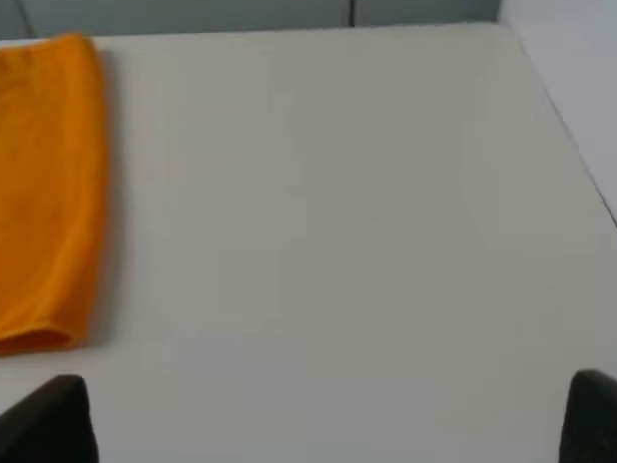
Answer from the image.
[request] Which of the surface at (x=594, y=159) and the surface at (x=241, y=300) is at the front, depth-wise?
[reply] The surface at (x=241, y=300) is closer to the camera.
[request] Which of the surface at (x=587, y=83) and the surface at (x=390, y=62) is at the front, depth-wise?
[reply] The surface at (x=587, y=83) is closer to the camera.
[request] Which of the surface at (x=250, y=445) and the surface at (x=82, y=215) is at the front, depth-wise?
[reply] The surface at (x=250, y=445) is closer to the camera.
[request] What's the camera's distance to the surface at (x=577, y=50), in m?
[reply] Roughly 0.538 m.
